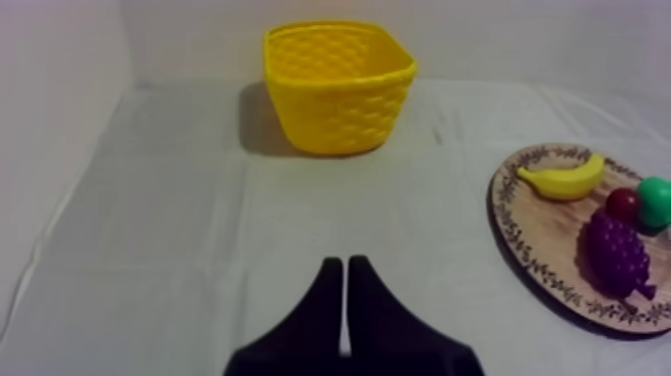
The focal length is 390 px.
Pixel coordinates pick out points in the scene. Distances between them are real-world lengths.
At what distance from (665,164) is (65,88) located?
100.2 centimetres

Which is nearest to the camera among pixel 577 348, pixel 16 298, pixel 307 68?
pixel 577 348

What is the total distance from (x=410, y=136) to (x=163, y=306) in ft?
1.293

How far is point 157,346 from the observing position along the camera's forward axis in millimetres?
300

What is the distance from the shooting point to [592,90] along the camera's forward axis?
2.314 ft

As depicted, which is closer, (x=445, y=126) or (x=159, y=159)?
(x=159, y=159)

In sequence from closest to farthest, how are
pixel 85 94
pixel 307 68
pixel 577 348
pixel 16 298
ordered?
1. pixel 577 348
2. pixel 16 298
3. pixel 85 94
4. pixel 307 68

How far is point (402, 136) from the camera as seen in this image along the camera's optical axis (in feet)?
1.788

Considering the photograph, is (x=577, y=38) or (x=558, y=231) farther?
(x=577, y=38)

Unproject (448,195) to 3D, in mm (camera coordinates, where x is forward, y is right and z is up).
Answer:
(453, 137, -5)

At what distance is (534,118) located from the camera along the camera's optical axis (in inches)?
23.55

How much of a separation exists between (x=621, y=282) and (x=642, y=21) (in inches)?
27.20

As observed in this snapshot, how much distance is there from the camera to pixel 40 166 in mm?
398

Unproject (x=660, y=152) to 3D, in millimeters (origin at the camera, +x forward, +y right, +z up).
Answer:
(539, 621, 74)

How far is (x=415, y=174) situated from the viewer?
482 mm

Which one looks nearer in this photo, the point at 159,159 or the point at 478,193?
the point at 478,193

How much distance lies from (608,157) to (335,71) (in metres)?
0.490

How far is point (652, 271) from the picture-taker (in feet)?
1.130

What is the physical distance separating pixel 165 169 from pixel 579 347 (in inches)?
21.06

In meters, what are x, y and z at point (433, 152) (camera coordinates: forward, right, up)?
(0.516, 0.135, 0.053)

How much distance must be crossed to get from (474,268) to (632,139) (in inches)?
19.45

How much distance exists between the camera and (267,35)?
0.531 meters

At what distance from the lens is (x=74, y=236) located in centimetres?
39.4
